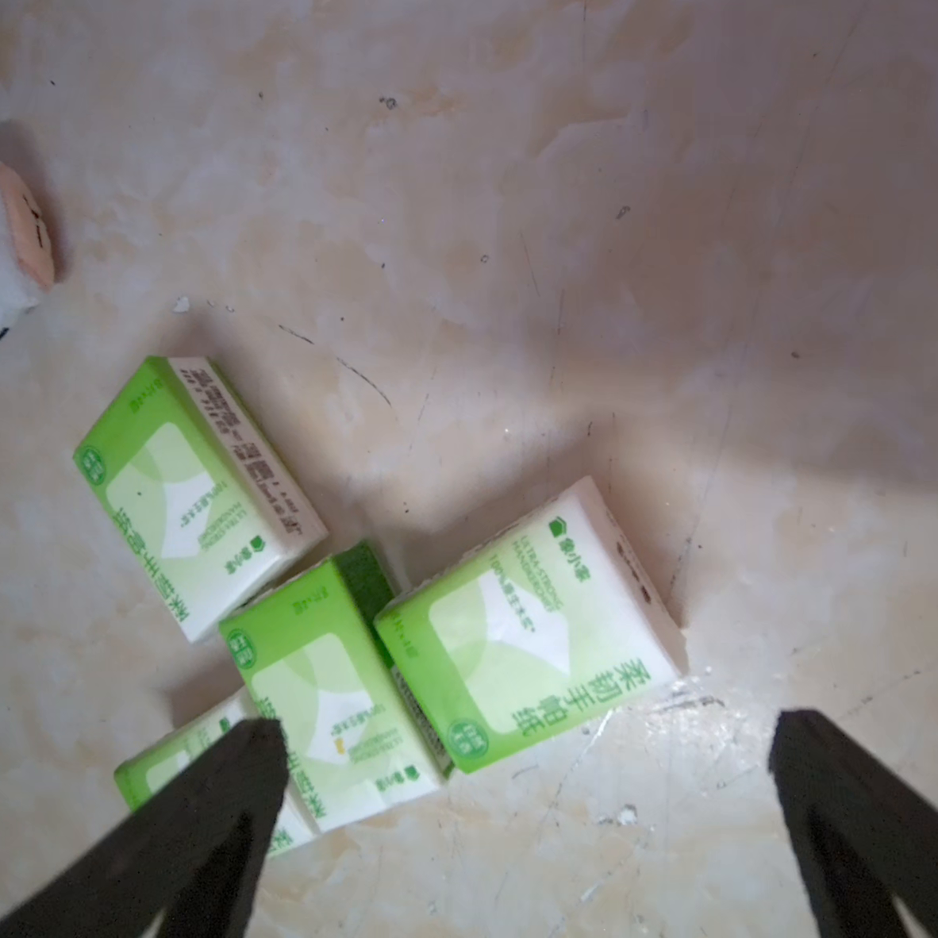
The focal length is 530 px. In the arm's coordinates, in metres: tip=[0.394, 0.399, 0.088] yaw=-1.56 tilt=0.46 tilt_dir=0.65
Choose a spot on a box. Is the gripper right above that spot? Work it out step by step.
Box: pixel (530, 637)
Spot straight below the gripper: (569, 647)
Gap right in the image ≈ -0.010 m
Gap up in the image ≈ 0.001 m
Image right, in the arm's axes = (cos(yaw), sin(yaw)) = (cos(-1.56), sin(-1.56)) = (0.011, -1.000)
Image up, in the arm's axes = (-sin(yaw), cos(yaw)) = (1.000, 0.011)
Move = gap right * image right + gap up * image up = -0.010 * (0.011, -1.000) + 0.001 * (1.000, 0.011) = (0.001, 0.010) m
Goal = tip + move = (0.394, 0.399) + (0.001, 0.010) = (0.395, 0.409) m
Distance to move = sqrt(0.001^2 + 0.010^2) = 0.010 m
Lined up (within 0.02 m)? 0.010 < 0.02, so yes
